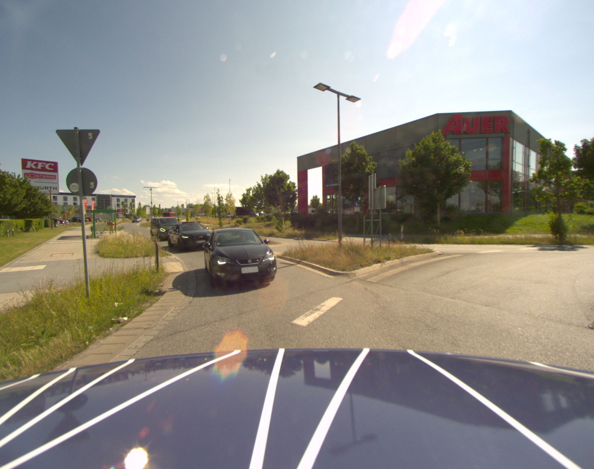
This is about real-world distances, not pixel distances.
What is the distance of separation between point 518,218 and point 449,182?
31.8ft

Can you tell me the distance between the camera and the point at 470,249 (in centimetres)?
1357

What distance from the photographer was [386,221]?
27.9 metres

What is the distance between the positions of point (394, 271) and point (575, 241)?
1398 cm

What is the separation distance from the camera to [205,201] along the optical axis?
61.5m

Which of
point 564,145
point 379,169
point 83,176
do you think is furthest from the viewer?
point 379,169

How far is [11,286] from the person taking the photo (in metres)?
6.63

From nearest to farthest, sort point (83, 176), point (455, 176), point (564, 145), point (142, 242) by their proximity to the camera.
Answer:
point (83, 176) < point (142, 242) < point (564, 145) < point (455, 176)

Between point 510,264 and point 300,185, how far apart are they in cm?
3773

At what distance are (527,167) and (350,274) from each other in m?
37.2

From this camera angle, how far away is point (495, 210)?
28231mm

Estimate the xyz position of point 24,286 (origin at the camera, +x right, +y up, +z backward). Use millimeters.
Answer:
(-7779, -1481, -6701)

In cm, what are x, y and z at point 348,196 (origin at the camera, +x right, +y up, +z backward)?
(582, 438, -2910)

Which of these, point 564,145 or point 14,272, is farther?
point 564,145

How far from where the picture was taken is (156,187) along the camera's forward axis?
43.4 meters

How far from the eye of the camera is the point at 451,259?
1028 centimetres

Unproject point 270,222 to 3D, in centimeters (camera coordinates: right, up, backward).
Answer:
(-495, 223, -4363)

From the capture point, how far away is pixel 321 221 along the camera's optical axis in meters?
30.8

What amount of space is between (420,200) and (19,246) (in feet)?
106

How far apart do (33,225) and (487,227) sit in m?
47.3

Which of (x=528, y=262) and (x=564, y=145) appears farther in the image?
(x=564, y=145)

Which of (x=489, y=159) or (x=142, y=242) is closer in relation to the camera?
(x=142, y=242)

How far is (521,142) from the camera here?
29.4 m
